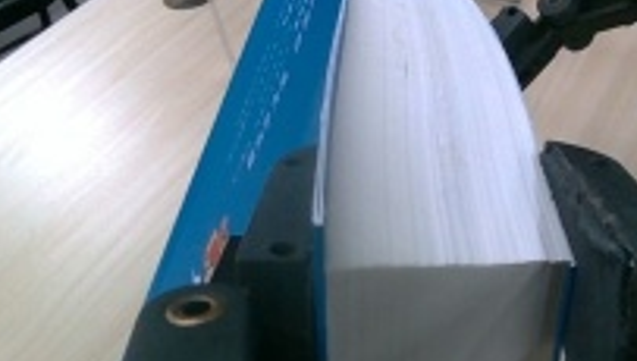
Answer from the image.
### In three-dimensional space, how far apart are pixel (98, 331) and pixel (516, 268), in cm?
31.9 centimetres

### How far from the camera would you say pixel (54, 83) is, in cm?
52.4 centimetres

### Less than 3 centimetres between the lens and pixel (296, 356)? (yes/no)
No

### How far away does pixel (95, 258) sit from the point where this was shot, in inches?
15.8 inches

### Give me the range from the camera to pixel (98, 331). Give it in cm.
36.7 centimetres

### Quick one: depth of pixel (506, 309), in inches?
3.5 inches

